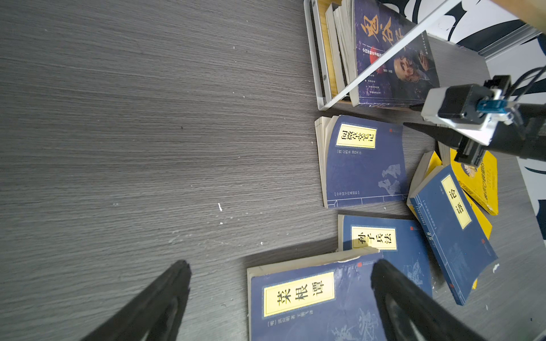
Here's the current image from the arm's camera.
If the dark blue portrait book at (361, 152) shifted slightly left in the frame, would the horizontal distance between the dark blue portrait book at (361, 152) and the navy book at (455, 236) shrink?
no
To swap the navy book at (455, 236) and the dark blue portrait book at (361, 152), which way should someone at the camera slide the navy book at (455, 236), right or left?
left
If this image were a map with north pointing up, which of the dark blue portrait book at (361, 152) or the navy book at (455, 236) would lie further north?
the dark blue portrait book
